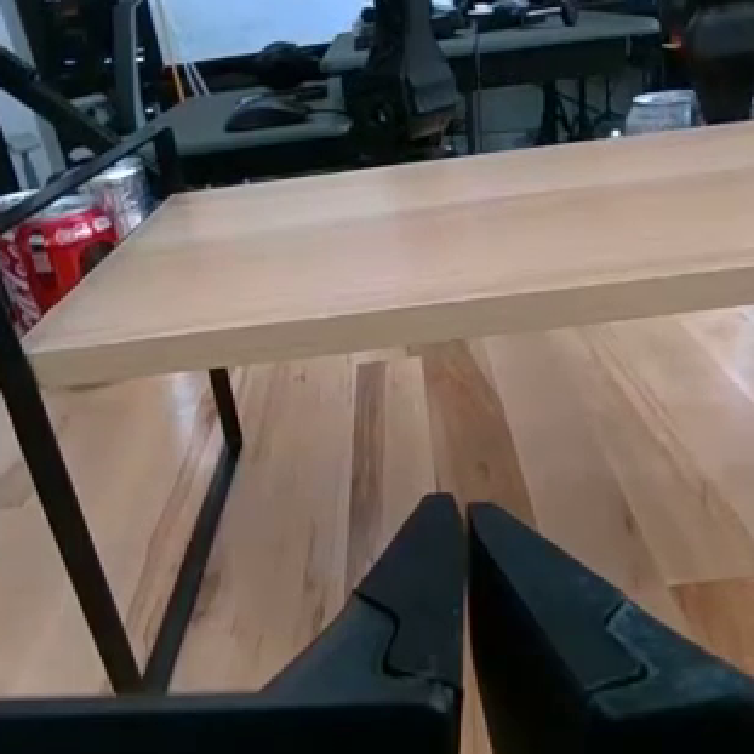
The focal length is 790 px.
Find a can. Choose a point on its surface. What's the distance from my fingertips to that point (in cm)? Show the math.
Where the fingertips would meet: at (482, 524), depth: about 10.9 cm
Can: at (64, 238), depth: about 50.6 cm
Forward = object depth - fingertip depth = 50.6 - 10.9 = 39.7 cm
Right of the fingertips: about -23.2 cm
Down from the fingertips: about -11.7 cm
Total distance = sqrt(forward^2 + right^2 + down^2) = sqrt(39.7^2 + (-23.2)^2 + (-11.7)^2) = 47.4 cm
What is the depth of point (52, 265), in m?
0.508
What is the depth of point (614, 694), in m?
0.058
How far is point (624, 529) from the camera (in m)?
0.354
